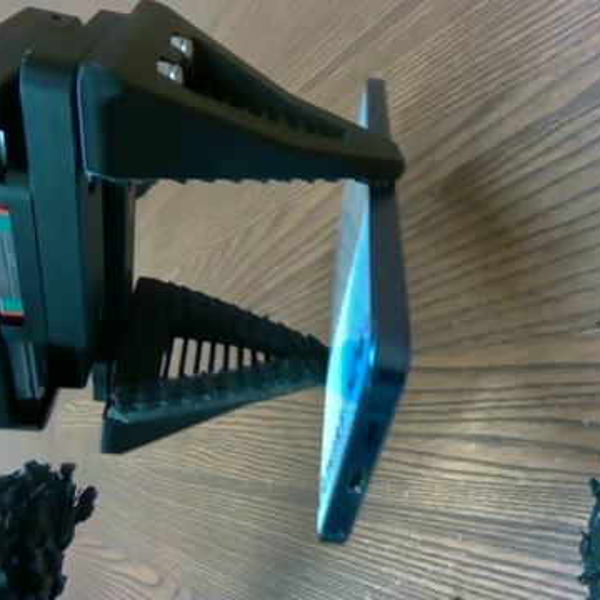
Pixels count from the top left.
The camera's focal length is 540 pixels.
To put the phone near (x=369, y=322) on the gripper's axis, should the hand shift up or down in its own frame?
Move the gripper up.
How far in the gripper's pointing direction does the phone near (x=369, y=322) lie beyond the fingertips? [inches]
That'd be 0.9 inches.
